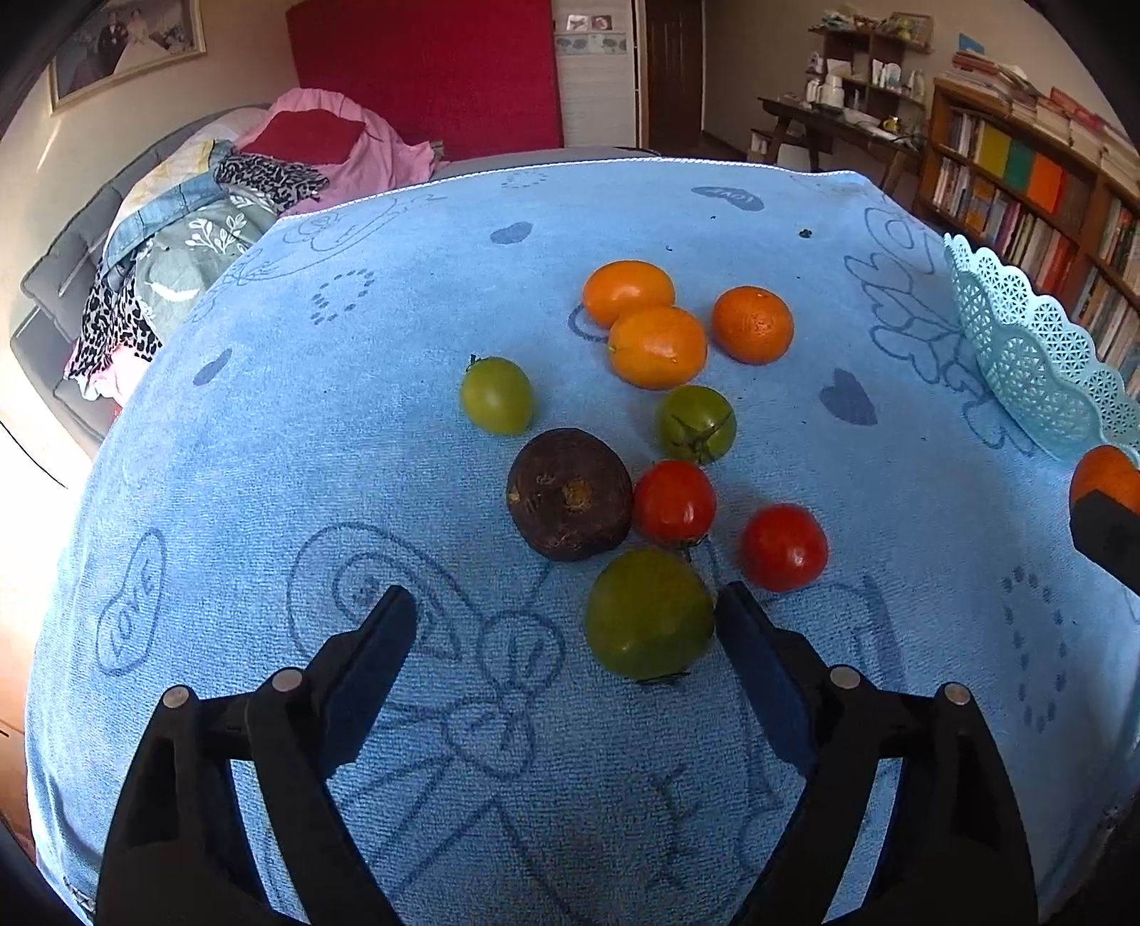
**If the dark brown round fruit seen at (568,486) and the red tomato seen at (785,541) swapped places, would the dark brown round fruit seen at (568,486) end up farther right in the picture?**
yes

**To make the red tomato seen at (785,541) bump the dark brown round fruit seen at (568,486) by a sideways shove, should the shove go rightward or leftward, as the camera sees it?**
leftward

